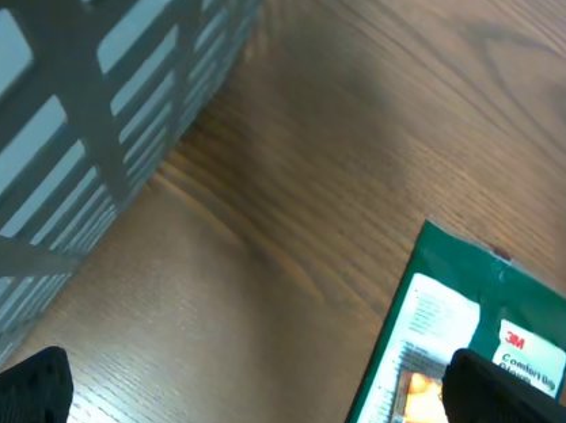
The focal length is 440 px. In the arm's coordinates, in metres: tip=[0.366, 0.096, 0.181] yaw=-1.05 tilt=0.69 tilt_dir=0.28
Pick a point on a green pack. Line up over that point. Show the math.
Green pack: pixel (473, 304)
Spot straight below the gripper: (193, 332)
Error right in the image ≈ 0.190 m
Error up in the image ≈ 0.019 m
Image right, in the arm's axes = (cos(yaw), sin(yaw)) = (cos(-1.05), sin(-1.05)) = (0.498, -0.867)
Image up, in the arm's axes = (-sin(yaw), cos(yaw)) = (0.867, 0.498)
Move = error right × image right + error up × image up = 0.190 × (0.498, -0.867) + 0.019 × (0.867, 0.498) = (0.111, -0.155) m
Target = tip + move = (0.366, 0.096) + (0.111, -0.155) = (0.477, -0.059) m
Distance to move = √(0.111² + (-0.155)²) = 0.191 m
Lined up before moving (within 0.02 m)? 0.191 ≥ 0.02, so no
